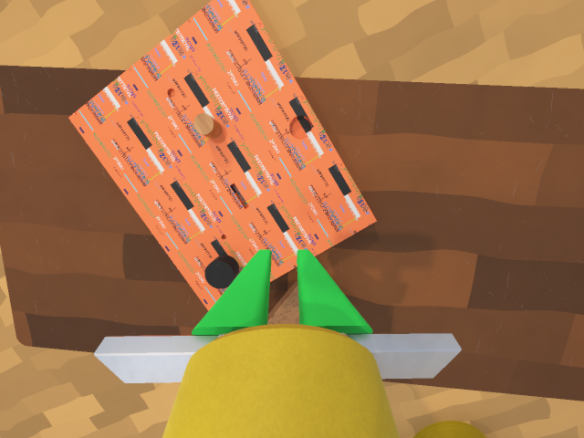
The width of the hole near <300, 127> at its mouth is 1.9cm.
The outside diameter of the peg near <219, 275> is 2.6cm.
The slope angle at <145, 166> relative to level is 0°.
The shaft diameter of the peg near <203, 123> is 1.6cm.
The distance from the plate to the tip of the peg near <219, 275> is 1.5cm.
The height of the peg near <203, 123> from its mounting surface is 1.7cm.
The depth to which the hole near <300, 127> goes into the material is 0.6cm.
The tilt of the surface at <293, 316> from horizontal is 0°.
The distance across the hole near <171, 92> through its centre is 0.7cm.
